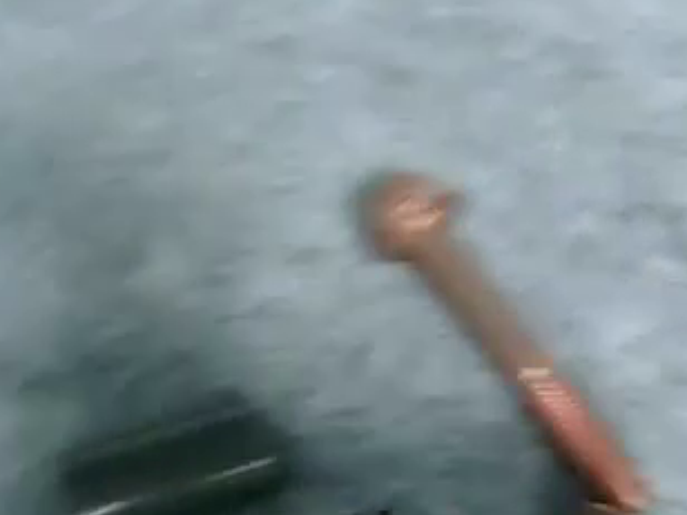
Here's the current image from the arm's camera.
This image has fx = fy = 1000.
At what distance from the camera does the surface at column 572, row 331 appear? Reply in plain English.
Approximately 18.5 cm.
closest to cam between the surface at column 462, row 110 and the surface at column 389, row 404? Reply in plain English.
The surface at column 389, row 404.
what is distance of the surface at column 199, row 146 to the camera
Reply in plain English.
Close to 21.2 cm.
Taking depth into account, what's the distance between the surface at column 592, row 368 and the surface at column 462, row 110? Reply in plain English.
Somewhere around 6.2 cm.
Which is at a greater distance from the camera, the surface at column 592, row 368 or the surface at column 3, row 94? Reply in plain English.
The surface at column 3, row 94, it's more distant.
How much distance separates the camera from the surface at column 413, row 467? Reply in plain English.
Depth: 17.6 cm.
